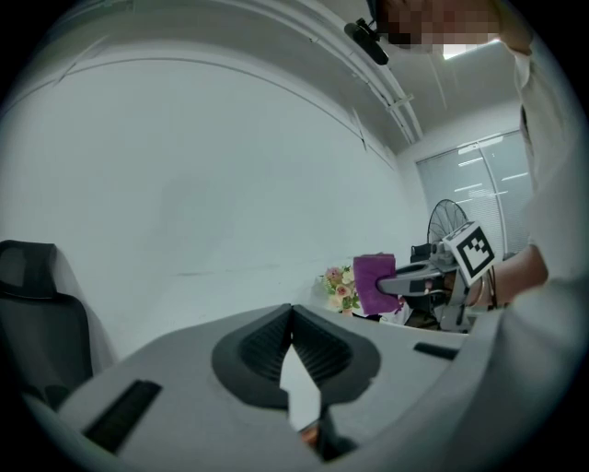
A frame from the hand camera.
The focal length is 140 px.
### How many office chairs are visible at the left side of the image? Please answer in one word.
One

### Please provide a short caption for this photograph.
A gripper-mounted camera captures another gripper holding a purple cloth near a bunch of flowers.

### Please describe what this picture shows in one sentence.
A fisheye view from a gripper shows its dark jaws in the foreground, with a second gripper holding a folded purple cloth beside a person in a white-walled room.

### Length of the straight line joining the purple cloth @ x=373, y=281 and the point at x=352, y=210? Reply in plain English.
Roughly 69.7 centimeters in a straight line.

